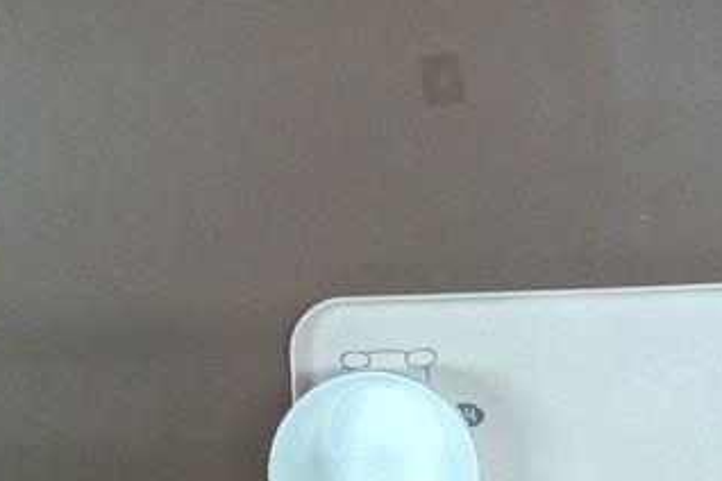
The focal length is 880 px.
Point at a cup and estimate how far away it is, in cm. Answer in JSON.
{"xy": [373, 457], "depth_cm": 53.9}
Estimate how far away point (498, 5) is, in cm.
52.3
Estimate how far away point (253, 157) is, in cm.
53.7
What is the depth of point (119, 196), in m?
0.541
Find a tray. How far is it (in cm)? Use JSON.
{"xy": [630, 416], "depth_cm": 54.8}
